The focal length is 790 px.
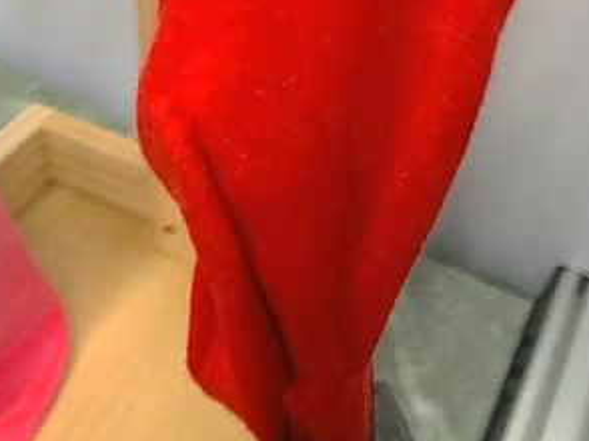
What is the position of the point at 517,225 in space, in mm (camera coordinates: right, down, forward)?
(149, 3, 510)

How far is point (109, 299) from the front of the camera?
1.507 feet

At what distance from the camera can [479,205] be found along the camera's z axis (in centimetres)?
51.4

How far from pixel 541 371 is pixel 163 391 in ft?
0.727

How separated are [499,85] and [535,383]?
17.7 centimetres

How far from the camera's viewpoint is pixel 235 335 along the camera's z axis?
0.105 metres

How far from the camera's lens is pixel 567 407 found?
440mm

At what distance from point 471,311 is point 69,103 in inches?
12.54

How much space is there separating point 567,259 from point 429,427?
164mm

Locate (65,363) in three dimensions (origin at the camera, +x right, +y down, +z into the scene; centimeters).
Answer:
(-12.0, 7.6, 42.4)

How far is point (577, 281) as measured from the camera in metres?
0.509

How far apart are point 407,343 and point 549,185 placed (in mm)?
134

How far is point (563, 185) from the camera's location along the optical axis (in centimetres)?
47.5

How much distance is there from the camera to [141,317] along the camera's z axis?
1.487 feet

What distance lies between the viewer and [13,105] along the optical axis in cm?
57.2

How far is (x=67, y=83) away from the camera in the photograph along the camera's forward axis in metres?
0.605

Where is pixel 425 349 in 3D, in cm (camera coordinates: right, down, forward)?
(7.9, 7.8, 46.3)
